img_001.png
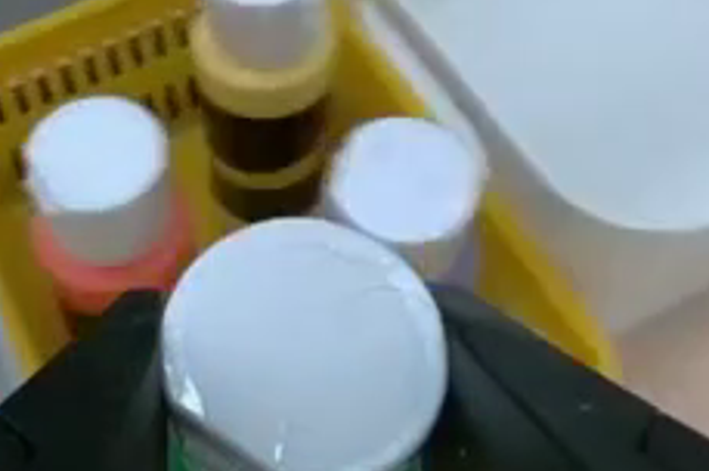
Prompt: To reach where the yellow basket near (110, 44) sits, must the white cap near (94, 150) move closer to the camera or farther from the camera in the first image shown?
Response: farther

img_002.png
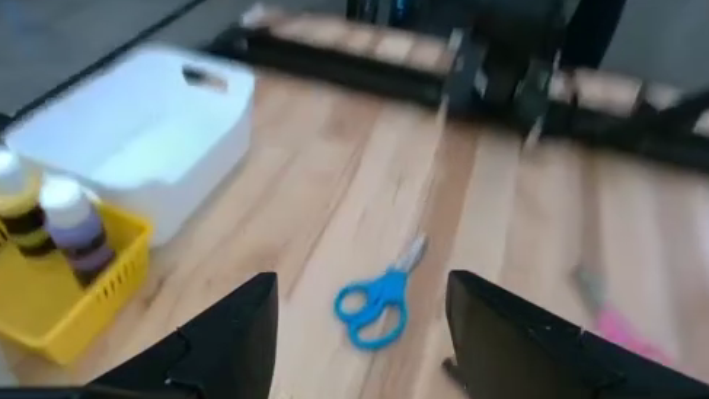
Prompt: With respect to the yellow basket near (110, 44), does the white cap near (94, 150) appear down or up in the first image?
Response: down

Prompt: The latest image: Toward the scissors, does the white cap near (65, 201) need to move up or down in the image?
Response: down

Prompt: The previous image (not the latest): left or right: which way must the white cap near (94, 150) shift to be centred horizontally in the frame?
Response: right

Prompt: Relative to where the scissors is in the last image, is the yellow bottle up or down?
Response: up

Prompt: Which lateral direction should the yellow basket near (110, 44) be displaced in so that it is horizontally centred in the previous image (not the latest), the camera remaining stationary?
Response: right

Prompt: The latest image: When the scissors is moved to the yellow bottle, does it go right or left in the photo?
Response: left

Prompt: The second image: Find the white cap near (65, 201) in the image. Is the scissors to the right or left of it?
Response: right

